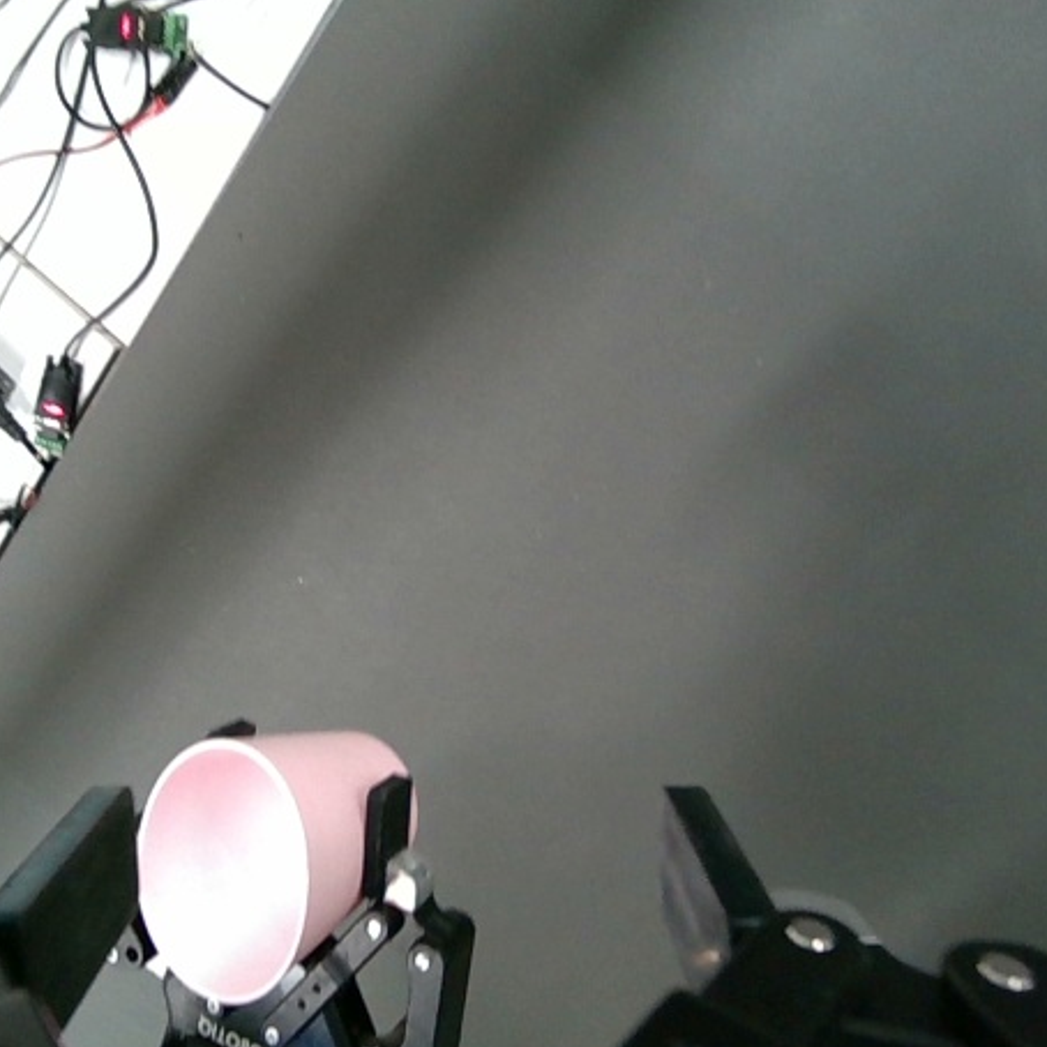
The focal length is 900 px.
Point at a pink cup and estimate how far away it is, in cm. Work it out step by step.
Position in the image: (252, 835)
Endpoints: (199, 995), (296, 735)
Size in the image = sqrt((296 - 199)^2 + (995 - 735)^2) = 278 px
Physical size: about 9.0 cm
Depth = focal length * physical size / size in the image = 900 * 9.0 / 278 = 29.1 cm
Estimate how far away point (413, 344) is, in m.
0.70
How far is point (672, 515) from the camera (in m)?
0.67
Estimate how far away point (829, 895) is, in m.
0.69
